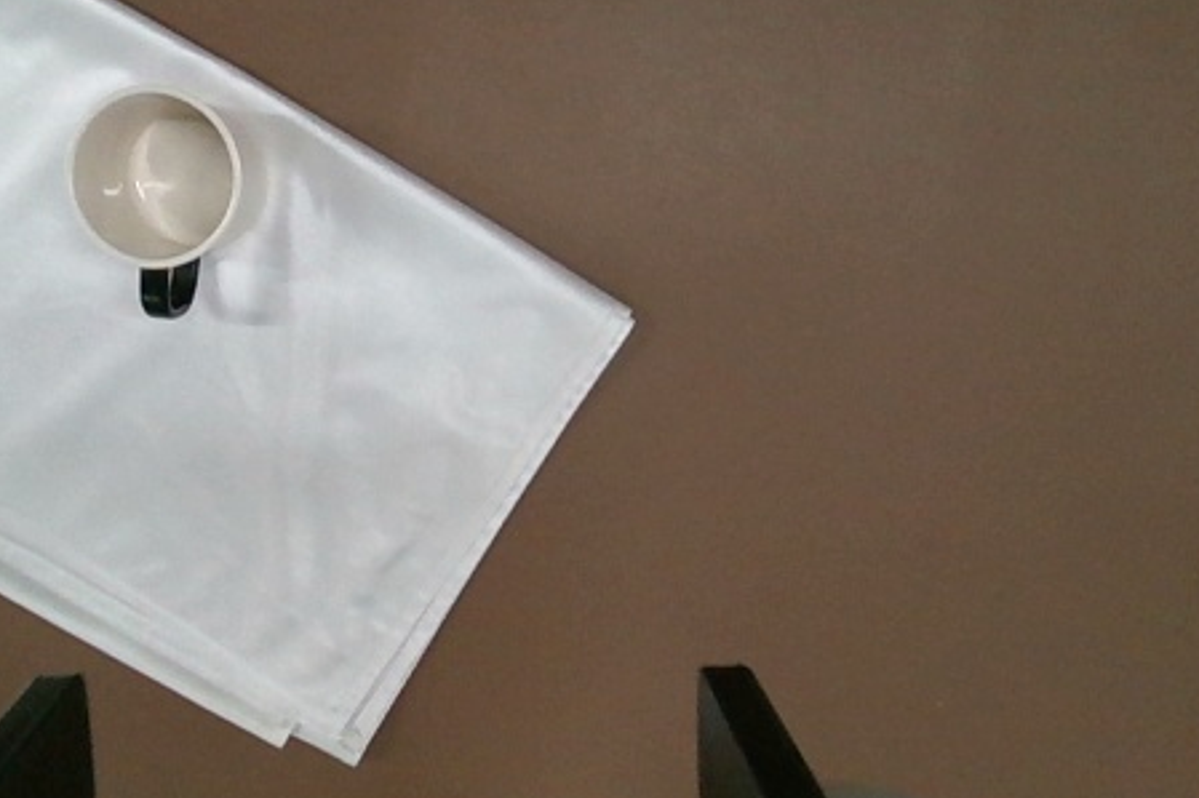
The cloth located at x=249, y=492 to the cup located at x=153, y=169, how far, in m? Roughly is fine.
0.21
Determine the physical width of the cup. Answer in m. Roughly is fine.
0.10
